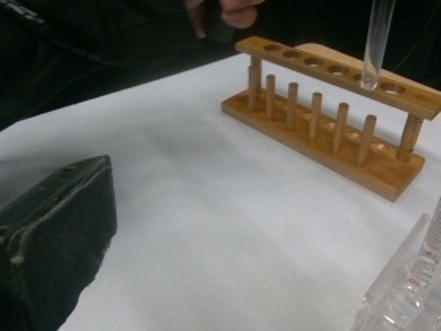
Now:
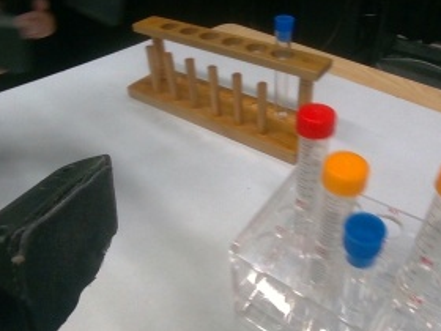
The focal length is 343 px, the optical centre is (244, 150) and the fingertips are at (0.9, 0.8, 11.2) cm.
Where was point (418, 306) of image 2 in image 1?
out of view
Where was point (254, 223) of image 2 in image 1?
[385, 272]
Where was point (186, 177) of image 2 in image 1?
[281, 202]
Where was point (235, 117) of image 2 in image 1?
[333, 146]
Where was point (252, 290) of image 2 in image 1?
out of view
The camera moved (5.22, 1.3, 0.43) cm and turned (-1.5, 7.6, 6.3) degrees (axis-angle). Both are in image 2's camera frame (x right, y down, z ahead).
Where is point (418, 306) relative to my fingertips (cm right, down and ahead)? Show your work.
Same point in image 1: out of view, so can't triangulate
Depth by eye ≈ 15.8 cm
Right of the camera = (x - centre x) × depth / focal length = (418 - 244) × 15.8 / 343 = 8.0 cm
Down from the camera = (y - centre y) × depth / focal length = (306 - 150) × 15.8 / 343 = 7.2 cm
Offset = (right, down, depth) - fingertips = (8.0, 7.2, 15.8) - (0.9, 0.8, 11.2) = (7.1, 6.4, 4.6) cm
Would the fingertips close on that exact spot? no
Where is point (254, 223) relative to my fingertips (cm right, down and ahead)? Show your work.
Same point in image 1: (385, 272)
Lens distortion: small
Corrected for the turn = (385, 272) rotated by (1.5, -7.6, -6.3) degrees = (345, 244)
Parallax in x = 345 - 254 = 91 px
Pixels from centre = 345 - 244 = 101 px
Depth = (focal length × move right - pixels from centre × move ahead) / parallax = (343 × 5.22 - 101 × 0.43) / 91 = (1790.46 - 43.43) / 91 = 1747.03 / 91 = 19.2 cm
Right of the camera = (x - centre x) × depth / focal length = (254 - 244) × 19.2 / 343 = 0.6 cm
Down from the camera = (y - centre y) × depth / focal length = (223 - 150) × 19.2 / 343 = 4.1 cm
Offset = (right, down, depth) - fingertips = (0.6, 4.1, 19.2) - (0.9, 0.8, 11.2) = (-0.3, 3.3, 8.0) cm
Would the fingertips close on that exact spot? no
